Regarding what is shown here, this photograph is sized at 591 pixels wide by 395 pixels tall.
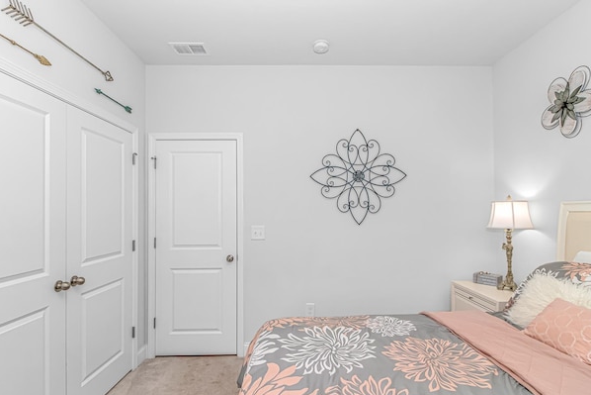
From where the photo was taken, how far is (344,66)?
3.15 meters

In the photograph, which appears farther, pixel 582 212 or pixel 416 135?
pixel 416 135

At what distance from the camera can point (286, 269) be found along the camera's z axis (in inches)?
123

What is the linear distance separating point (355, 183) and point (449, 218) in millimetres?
974

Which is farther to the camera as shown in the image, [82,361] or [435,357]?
[82,361]

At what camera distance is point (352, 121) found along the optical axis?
3.16 metres

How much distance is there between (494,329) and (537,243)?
1.32 meters

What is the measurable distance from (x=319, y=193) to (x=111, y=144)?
5.89ft

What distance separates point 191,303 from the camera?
3.08m

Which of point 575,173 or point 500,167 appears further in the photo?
point 500,167

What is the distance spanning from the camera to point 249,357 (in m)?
1.66

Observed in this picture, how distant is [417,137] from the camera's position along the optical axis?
10.4 ft

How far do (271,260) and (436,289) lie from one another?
1611mm

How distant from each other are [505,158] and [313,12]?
2.17 m

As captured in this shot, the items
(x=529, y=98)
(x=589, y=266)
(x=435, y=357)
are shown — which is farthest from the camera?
(x=529, y=98)

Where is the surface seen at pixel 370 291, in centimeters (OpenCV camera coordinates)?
(71, 90, 314)

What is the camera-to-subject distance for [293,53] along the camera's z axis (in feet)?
9.55

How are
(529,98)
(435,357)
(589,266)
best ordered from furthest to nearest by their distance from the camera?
(529,98), (589,266), (435,357)

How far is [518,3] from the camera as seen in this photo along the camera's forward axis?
7.25 ft

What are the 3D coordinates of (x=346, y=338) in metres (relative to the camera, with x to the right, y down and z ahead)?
(0.27, 0.74, 1.74)

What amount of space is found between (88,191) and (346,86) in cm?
234

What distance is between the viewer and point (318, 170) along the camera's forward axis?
3149mm

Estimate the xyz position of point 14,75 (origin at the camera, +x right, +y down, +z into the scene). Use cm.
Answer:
(-140, -61, 165)
